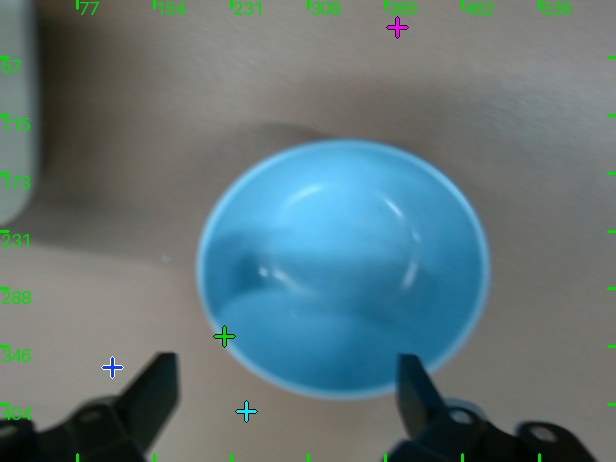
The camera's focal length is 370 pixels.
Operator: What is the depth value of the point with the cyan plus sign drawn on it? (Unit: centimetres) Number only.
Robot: 26.2
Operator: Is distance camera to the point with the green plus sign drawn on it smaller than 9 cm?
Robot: no
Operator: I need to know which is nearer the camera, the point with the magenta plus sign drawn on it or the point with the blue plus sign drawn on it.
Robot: point with the magenta plus sign drawn on it
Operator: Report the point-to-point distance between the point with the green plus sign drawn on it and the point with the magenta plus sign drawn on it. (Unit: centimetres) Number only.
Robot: 17.1
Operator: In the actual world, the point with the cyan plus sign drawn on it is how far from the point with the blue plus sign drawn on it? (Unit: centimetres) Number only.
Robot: 9.6
